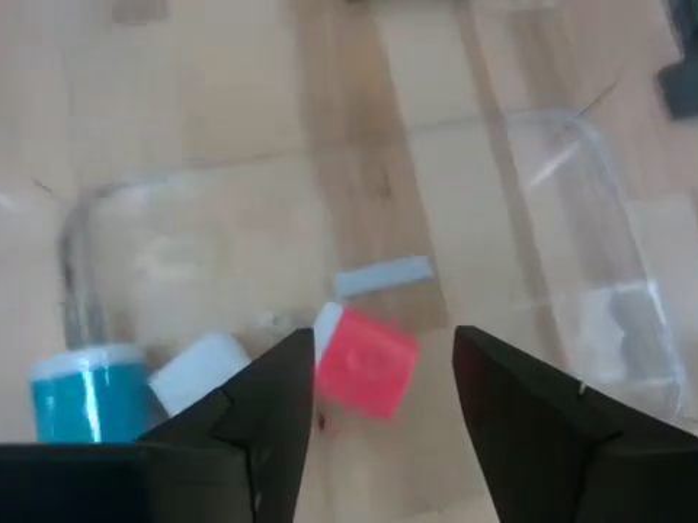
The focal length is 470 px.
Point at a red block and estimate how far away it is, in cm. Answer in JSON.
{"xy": [367, 362], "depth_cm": 14.8}
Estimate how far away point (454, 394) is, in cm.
18.0
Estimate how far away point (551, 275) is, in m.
0.194
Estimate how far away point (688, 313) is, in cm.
19.5
